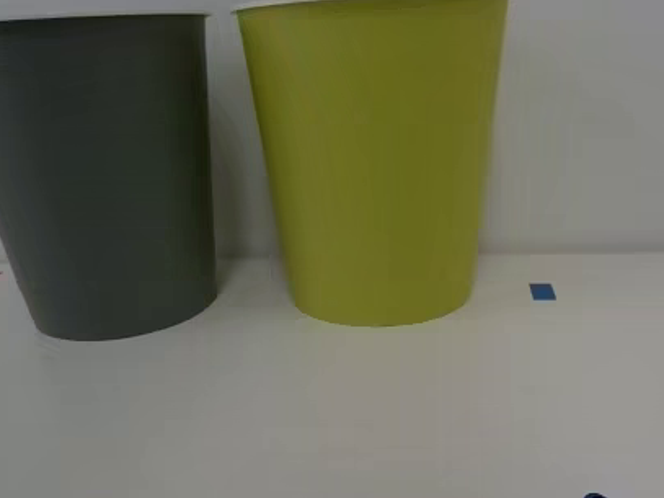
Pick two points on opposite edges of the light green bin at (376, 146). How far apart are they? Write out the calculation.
Real span: about 16.7 cm
Opposite edges: (266, 164), (488, 155)
Span in the image = sqrt((488 - 266)^2 + (164 - 155)^2) = 222 px
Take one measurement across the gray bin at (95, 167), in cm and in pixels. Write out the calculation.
Real span: about 22.6 cm
Opposite edges: (77, 19), (92, 338)
Span in the image = sqrt((92 - 77)^2 + (338 - 19)^2) = 319 px
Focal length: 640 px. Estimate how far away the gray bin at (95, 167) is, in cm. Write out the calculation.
Distance from the camera = focal length * real span / span in the image = 640 * 22.6 / 319 = 45.3 cm
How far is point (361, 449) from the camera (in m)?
0.35
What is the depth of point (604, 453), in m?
0.34
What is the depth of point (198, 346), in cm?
48.2
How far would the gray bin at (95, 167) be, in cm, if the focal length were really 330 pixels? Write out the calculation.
Distance from the camera = focal length * real span / span in the image = 330 * 22.6 / 319 = 23.4 cm
